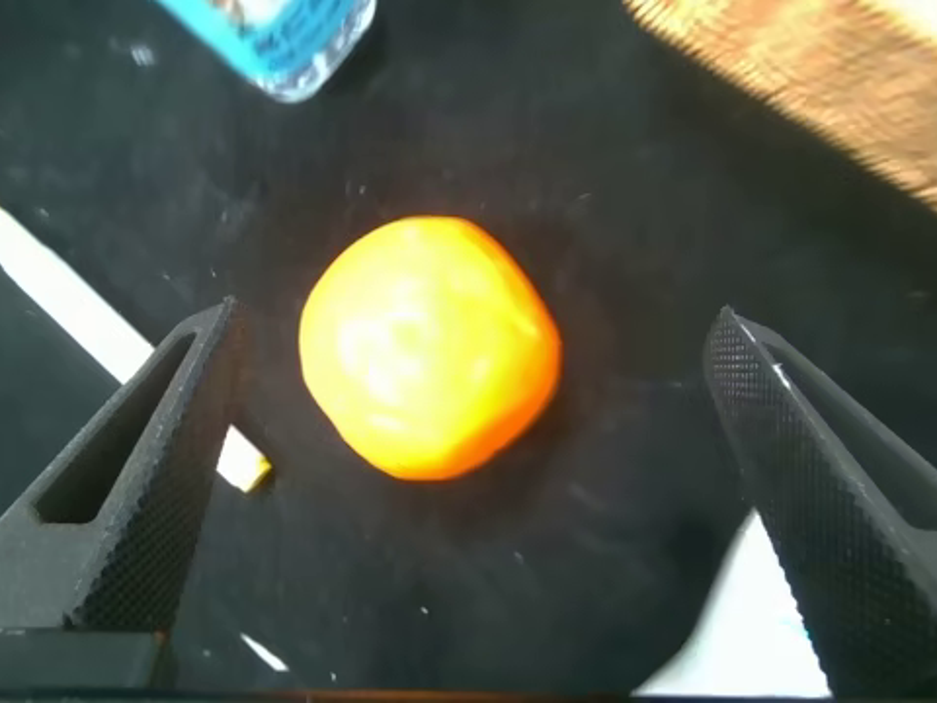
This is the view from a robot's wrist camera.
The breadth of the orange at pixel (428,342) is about 6.6 centimetres.
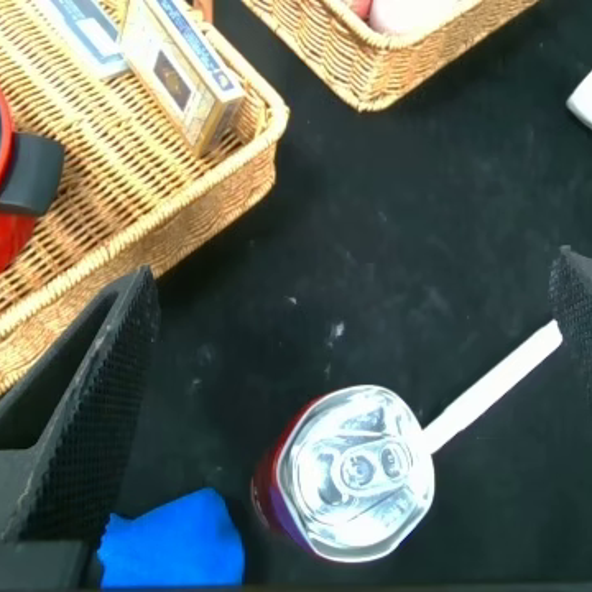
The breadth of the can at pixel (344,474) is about 5.1 centimetres.
